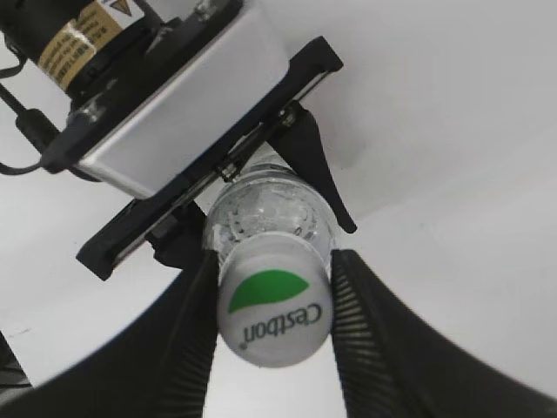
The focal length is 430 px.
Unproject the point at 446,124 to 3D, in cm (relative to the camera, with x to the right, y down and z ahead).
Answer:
(10.7, -4.4, 27.9)

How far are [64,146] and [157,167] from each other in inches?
1.01

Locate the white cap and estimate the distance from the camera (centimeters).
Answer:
(274, 300), 10.3 centimeters

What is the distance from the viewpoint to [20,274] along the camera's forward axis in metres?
0.295

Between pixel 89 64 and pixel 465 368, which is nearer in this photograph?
pixel 465 368

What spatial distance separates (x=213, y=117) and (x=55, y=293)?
0.778 feet

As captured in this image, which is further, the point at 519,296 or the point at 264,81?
the point at 519,296

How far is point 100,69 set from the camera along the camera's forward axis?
0.176 m

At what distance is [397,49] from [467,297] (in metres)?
0.173

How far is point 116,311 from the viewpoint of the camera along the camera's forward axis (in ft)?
0.978

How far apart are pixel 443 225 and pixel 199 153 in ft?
0.691

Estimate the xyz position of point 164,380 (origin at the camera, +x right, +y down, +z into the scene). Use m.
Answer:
(-0.018, 0.029, 0.066)

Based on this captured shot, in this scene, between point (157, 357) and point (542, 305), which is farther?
point (542, 305)

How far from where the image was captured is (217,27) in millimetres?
120

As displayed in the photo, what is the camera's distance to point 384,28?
0.272m

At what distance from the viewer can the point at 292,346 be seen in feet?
0.344

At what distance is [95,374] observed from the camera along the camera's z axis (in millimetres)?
66

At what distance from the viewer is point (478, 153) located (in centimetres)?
28.1
